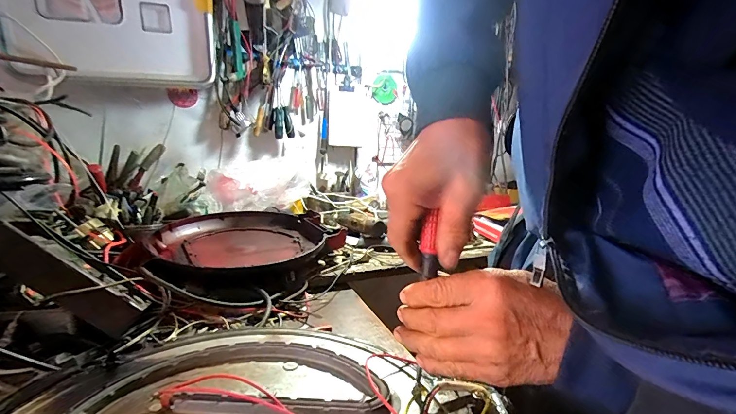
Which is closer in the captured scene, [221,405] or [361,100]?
[221,405]

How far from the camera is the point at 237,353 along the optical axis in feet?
1.153

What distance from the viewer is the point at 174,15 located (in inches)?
39.12

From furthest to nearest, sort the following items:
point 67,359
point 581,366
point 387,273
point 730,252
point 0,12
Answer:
point 0,12, point 387,273, point 67,359, point 581,366, point 730,252

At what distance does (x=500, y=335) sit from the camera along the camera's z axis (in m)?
0.245

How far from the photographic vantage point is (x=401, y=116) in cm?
134.8

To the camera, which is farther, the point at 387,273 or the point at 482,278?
the point at 387,273

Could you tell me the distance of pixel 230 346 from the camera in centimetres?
35.7

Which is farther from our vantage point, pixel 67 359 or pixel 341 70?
pixel 341 70

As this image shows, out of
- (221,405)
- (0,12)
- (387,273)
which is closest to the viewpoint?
(221,405)

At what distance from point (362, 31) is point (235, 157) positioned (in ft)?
2.057

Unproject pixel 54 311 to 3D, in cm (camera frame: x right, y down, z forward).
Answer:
(-44.6, 14.8, 51.4)

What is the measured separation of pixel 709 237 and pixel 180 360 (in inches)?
15.24

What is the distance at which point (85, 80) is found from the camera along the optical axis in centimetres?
89.7

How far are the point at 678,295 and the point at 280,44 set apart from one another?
1150 millimetres

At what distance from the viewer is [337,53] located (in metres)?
1.210

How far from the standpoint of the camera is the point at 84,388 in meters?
0.298

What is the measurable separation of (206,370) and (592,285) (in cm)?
32.0

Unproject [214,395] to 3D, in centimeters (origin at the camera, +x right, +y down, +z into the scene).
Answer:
(-11.9, 14.7, 28.1)

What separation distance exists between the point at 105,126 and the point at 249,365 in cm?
81.1

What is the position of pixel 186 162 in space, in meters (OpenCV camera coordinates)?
(-0.559, -0.139, 1.113)

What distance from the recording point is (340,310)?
656mm

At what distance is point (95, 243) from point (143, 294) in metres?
0.258
